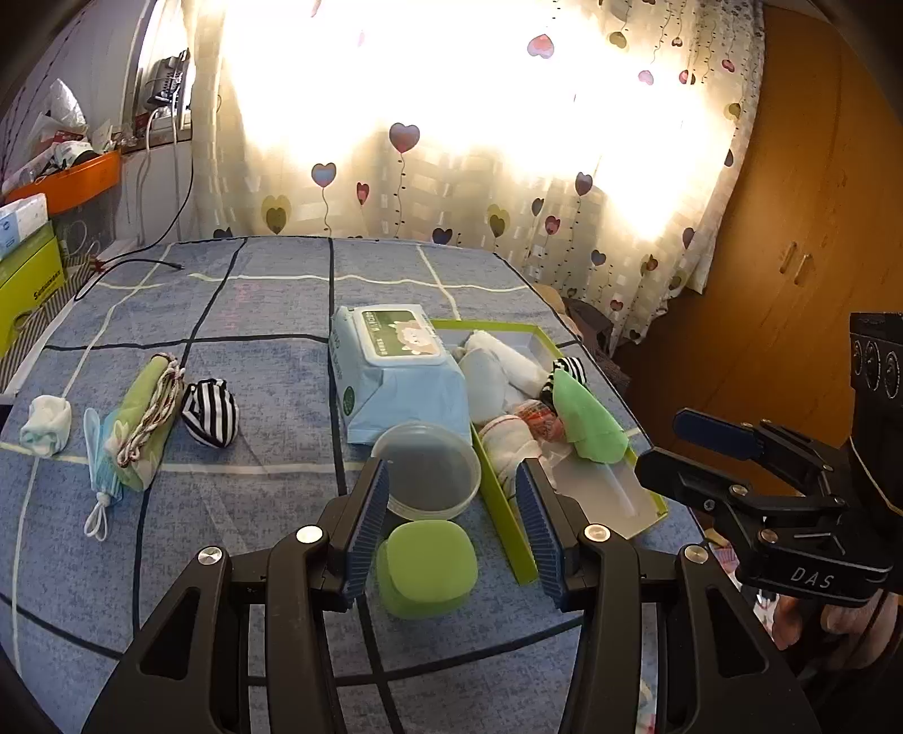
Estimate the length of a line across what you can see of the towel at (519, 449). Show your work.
Real span ≈ 3.9 cm
Opposite edges: (491, 463), (537, 441)
Span in pixels = √((537 - 491)² + (463 - 441)²) = 51 px
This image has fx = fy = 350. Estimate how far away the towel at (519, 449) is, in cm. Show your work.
Depth = focal length · real span / span in pixels = 350 · 3.9 / 51 = 26.8 cm
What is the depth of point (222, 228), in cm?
48.8
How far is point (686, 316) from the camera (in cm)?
87.0
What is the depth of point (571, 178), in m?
0.717
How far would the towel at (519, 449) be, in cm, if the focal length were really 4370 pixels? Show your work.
Depth = focal length · real span / span in pixels = 4370 · 3.9 / 51 = 334.2 cm
